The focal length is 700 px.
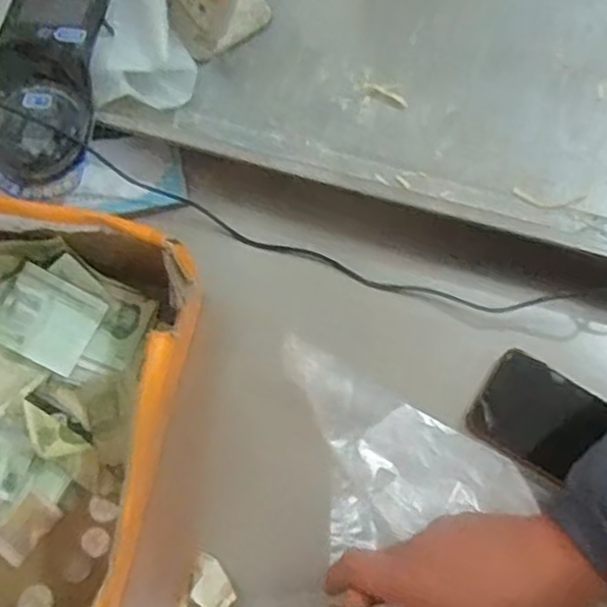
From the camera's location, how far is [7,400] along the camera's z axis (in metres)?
0.53

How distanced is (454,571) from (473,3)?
52.2cm

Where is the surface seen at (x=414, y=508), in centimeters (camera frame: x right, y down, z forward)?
(8.4, 15.5, 51.7)

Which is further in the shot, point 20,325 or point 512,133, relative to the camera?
point 512,133

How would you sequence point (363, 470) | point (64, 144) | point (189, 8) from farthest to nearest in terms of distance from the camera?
point (189, 8), point (64, 144), point (363, 470)

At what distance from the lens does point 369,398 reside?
544 millimetres

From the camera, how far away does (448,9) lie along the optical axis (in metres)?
0.67

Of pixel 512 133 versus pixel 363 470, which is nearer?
pixel 363 470

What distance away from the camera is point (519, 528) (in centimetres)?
37.6

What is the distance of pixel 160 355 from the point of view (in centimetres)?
48.0

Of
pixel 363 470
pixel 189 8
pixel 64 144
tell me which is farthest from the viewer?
pixel 189 8

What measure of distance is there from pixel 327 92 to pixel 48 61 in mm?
235

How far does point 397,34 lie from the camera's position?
2.179ft

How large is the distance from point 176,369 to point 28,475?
0.16 meters

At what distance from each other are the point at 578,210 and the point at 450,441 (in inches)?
8.99

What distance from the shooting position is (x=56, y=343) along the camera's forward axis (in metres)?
0.54

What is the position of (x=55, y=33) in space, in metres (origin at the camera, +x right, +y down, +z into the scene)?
(-0.196, -0.214, 0.593)

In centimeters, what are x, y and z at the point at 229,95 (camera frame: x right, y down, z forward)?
(-6.6, -18.7, 65.9)

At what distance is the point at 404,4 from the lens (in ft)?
2.21

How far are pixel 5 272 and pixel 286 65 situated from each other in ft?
1.02

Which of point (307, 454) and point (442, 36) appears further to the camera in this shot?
point (442, 36)

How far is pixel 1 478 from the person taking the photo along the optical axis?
1.759 feet

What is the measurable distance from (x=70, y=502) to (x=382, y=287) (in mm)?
295
